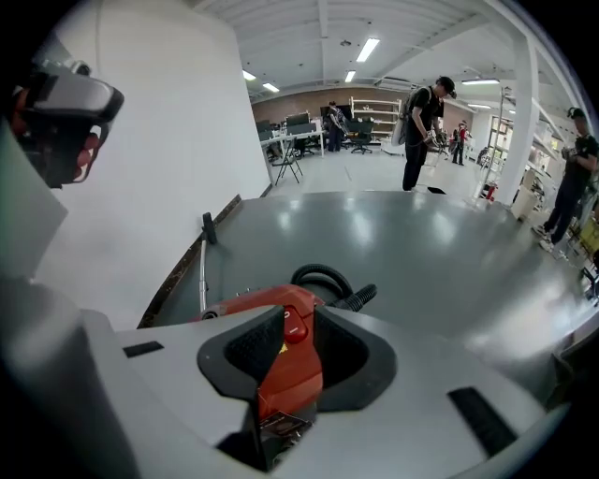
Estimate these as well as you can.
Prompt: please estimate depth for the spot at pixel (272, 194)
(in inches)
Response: 91.4 in

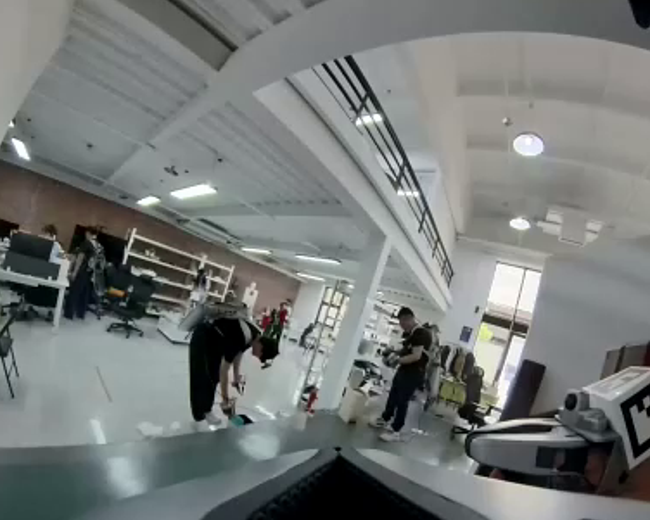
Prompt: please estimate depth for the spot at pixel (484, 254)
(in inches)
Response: 277.1 in

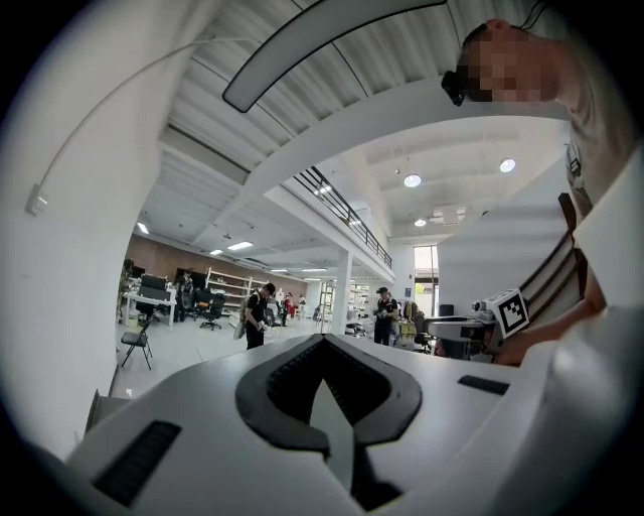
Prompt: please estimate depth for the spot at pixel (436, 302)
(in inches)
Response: 226.2 in

